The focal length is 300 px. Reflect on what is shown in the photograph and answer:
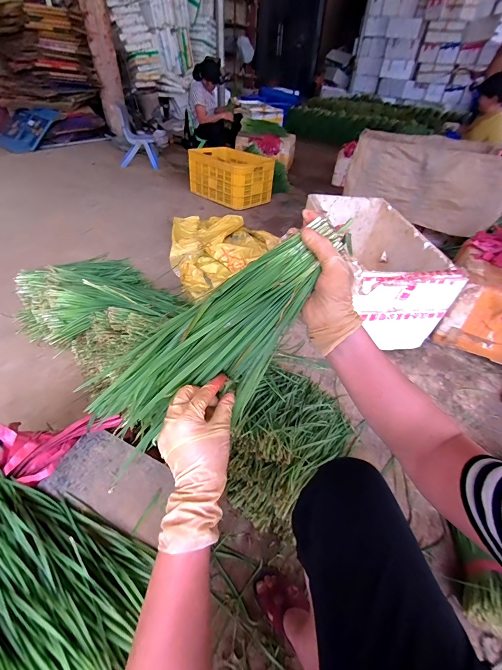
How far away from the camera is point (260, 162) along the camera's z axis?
2.005 metres

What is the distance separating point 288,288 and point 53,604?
0.471 meters

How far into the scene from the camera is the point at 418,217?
62.98 inches

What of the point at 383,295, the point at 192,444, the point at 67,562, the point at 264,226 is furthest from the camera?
the point at 264,226

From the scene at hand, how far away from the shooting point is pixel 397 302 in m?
0.992

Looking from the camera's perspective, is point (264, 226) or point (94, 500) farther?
point (264, 226)

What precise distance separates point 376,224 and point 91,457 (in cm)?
136.6

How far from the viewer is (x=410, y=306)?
1005mm

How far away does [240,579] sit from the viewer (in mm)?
644

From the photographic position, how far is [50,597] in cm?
36.2

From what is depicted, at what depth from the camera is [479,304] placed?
1.070m

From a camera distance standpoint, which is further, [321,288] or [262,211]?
[262,211]

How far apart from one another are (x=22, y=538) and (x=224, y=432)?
344 millimetres

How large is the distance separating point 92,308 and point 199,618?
75.9 cm

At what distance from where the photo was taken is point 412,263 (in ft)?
3.792

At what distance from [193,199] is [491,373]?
2.059 meters

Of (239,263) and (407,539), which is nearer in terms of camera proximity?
(407,539)

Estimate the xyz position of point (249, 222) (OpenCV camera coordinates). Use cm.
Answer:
(-0.9, -76.9, 203.3)

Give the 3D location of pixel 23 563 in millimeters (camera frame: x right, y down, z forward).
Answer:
(-296, 296, 385)

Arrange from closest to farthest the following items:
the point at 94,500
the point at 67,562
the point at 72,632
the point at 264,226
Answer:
the point at 72,632 < the point at 67,562 < the point at 94,500 < the point at 264,226

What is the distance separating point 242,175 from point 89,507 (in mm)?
1986

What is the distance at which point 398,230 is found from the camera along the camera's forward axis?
1.221 metres

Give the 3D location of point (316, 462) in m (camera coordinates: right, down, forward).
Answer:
(0.166, 0.322, 0.751)
